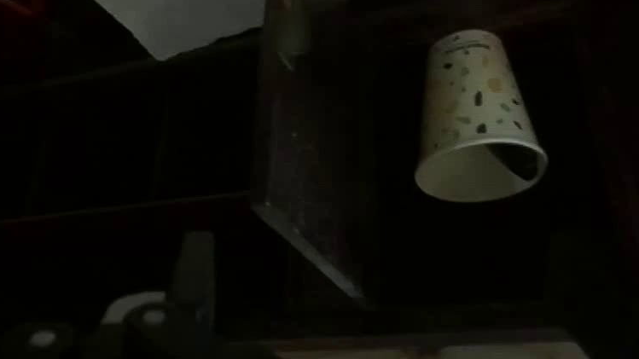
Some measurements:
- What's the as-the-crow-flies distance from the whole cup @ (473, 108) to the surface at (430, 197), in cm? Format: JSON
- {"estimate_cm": 7.0}
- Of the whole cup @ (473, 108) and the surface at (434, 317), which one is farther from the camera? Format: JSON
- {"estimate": "whole cup @ (473, 108)"}
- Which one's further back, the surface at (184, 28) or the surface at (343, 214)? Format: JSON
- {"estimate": "surface at (184, 28)"}
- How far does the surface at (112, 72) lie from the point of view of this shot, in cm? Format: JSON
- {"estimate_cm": 53.4}
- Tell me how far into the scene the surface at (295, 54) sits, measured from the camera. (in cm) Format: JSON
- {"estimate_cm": 33.6}
